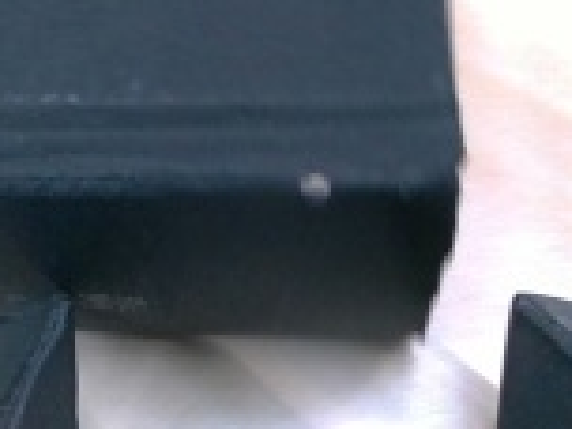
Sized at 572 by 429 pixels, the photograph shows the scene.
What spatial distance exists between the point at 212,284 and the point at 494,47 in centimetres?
7.7

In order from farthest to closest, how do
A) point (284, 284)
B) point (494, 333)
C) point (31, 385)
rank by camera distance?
point (494, 333) > point (284, 284) > point (31, 385)

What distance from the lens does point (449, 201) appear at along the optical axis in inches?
3.45

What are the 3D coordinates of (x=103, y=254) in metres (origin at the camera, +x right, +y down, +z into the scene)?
(-0.021, 0.005, 0.092)

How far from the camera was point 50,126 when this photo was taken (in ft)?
0.287

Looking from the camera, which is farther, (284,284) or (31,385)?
(284,284)

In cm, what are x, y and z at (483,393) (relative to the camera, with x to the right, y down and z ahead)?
(2.8, 2.5, 11.6)

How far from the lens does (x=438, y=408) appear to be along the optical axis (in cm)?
11.5

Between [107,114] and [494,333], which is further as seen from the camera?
[494,333]

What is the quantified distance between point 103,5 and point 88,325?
0.142 ft

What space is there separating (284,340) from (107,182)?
46 mm

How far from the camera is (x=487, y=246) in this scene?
0.418 ft

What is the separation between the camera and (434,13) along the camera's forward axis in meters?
0.100

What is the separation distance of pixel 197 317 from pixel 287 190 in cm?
3.7

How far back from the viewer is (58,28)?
3.76 inches

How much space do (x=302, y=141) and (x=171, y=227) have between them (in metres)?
0.017

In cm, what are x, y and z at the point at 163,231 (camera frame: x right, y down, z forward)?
(-1.4, 0.2, 9.0)

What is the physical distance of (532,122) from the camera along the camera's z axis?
5.47 inches

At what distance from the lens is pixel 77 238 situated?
90 mm

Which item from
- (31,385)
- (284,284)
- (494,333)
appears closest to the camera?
(31,385)

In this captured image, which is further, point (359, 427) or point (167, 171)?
point (359, 427)

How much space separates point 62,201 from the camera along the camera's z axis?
0.281 ft

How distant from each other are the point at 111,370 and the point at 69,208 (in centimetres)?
3.7
